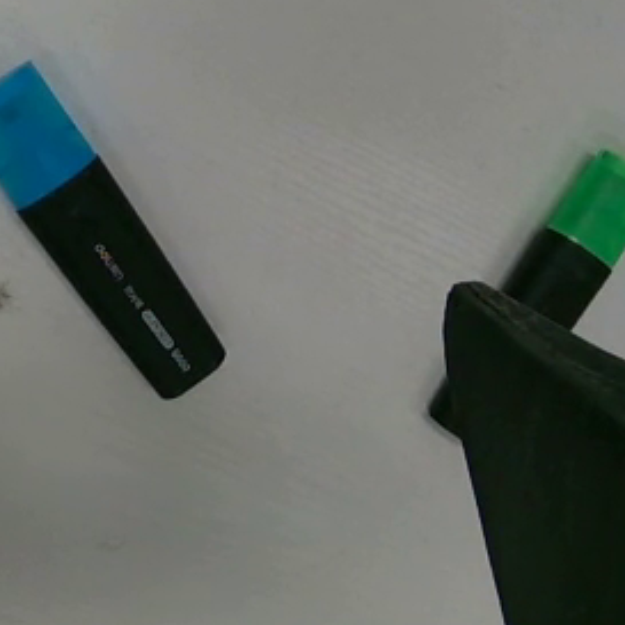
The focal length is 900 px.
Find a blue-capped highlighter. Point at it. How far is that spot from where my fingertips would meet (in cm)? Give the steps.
Where the fingertips would meet: at (169, 295), depth ≈ 14.9 cm
Blue-capped highlighter: at (60, 188), depth ≈ 24.1 cm
Ahead = object depth - fingertip depth = 24.1 - 14.9 = 9.2 cm
Right of the fingertips ≈ -3.3 cm
Down from the fingertips ≈ -1.8 cm
Distance = sqrt(ahead^2 + right^2 + down^2) = sqrt(9.2^2 + (-3.3)^2 + (-1.8)^2) = 9.9 cm
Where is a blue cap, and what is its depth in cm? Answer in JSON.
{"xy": [14, 122], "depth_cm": 23.6}
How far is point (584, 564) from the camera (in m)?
0.095
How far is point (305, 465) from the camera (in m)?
0.287
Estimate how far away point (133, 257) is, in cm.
25.1
